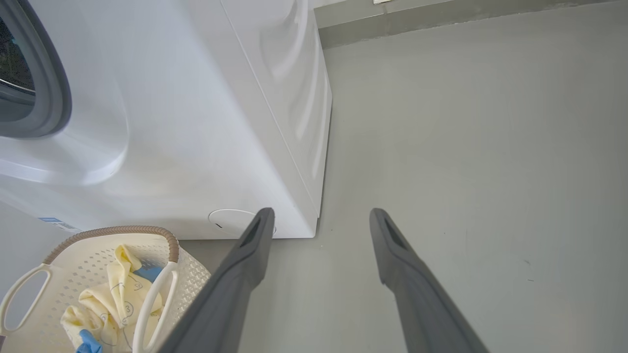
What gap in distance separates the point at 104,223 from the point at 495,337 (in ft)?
2.05

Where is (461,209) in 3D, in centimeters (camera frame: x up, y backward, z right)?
(-5.6, -37.7, 22.9)

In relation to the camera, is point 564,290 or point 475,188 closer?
point 564,290

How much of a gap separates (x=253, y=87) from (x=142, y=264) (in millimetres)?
393

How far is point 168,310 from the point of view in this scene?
281 millimetres

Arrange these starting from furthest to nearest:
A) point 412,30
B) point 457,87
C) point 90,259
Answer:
point 412,30, point 457,87, point 90,259

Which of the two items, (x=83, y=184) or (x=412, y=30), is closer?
(x=83, y=184)

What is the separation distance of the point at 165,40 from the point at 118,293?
1.252 feet

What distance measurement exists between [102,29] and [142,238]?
0.30 m

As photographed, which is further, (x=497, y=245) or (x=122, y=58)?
(x=497, y=245)

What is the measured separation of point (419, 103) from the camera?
54.6cm

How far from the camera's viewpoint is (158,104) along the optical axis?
7.76 inches

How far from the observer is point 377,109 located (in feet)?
1.87

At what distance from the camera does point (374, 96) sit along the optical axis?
1.961 feet

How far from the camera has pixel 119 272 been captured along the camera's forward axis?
1.193 feet

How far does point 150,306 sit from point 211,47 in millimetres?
271

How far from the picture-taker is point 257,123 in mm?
225

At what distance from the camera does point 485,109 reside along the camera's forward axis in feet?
1.59

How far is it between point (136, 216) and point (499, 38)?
91.5cm

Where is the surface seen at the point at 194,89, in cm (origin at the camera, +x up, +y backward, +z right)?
(6.5, -18.3, -9.4)

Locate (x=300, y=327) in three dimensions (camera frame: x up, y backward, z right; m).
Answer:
(-0.214, -0.333, -0.022)

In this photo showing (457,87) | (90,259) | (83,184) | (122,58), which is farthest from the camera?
(457,87)

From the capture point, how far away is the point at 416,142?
0.48 metres
